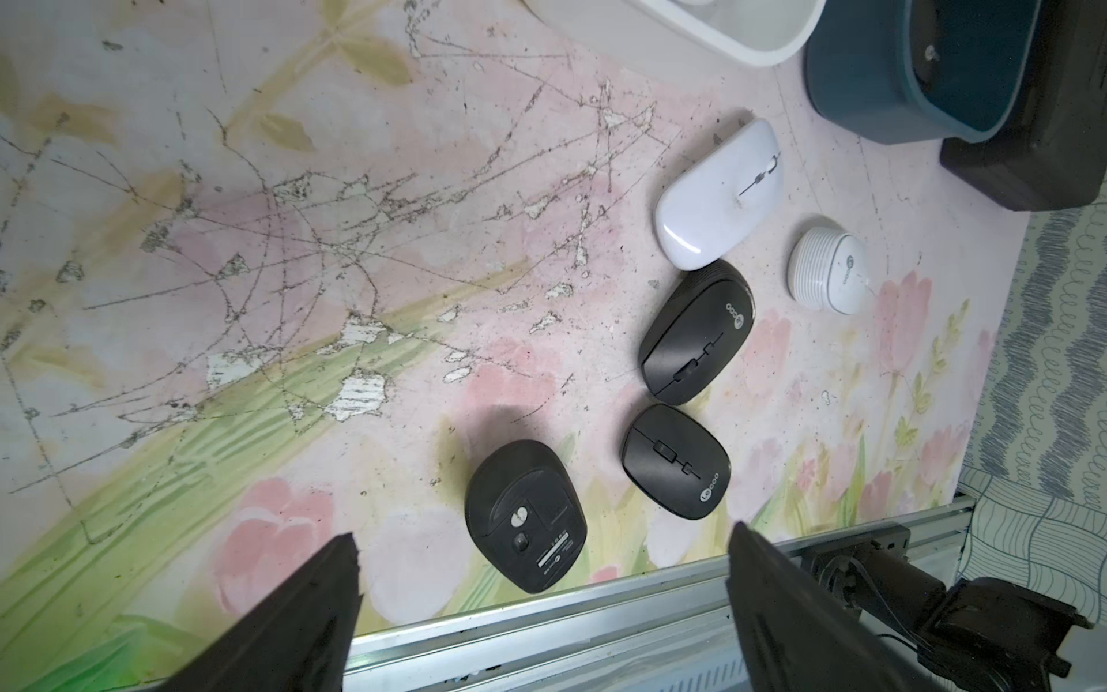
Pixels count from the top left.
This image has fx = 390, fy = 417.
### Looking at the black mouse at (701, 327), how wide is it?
approximately 0.057 metres

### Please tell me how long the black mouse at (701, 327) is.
approximately 0.091 metres

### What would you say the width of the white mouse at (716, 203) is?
approximately 0.056 metres

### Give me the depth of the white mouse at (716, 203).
approximately 0.237 metres

